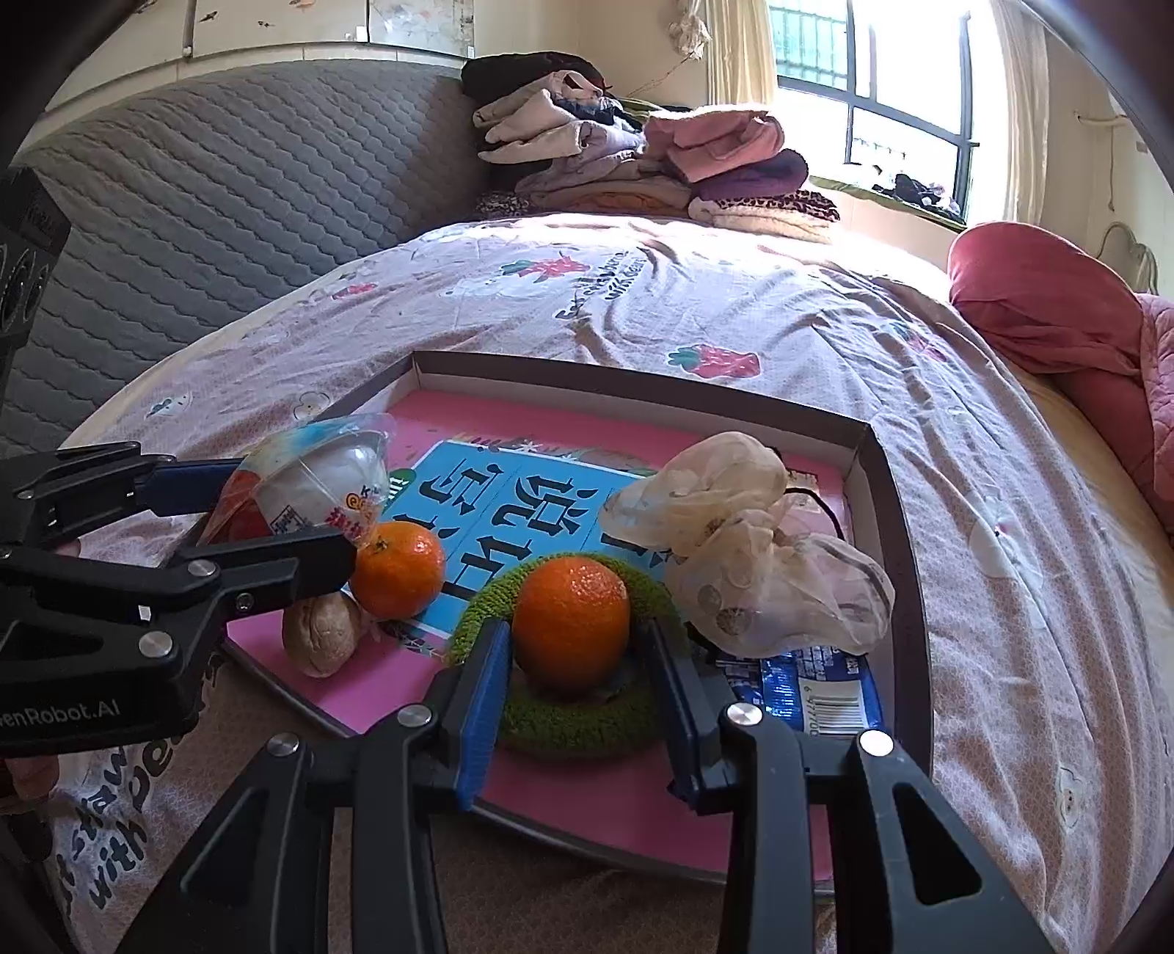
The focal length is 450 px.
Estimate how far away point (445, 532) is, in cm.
19.7
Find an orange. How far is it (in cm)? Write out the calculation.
Position in the image: (572, 610)
Opposite edges: (558, 691), (583, 557)
Size in the image = √((583 − 558)² + (691 − 557)²) = 136 px
Actual size ≈ 4.0 cm
Depth = focal length × actual size / size in the image = 450 × 4.0 / 136 = 13.2 cm
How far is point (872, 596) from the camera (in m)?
0.111
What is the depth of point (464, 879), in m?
0.094
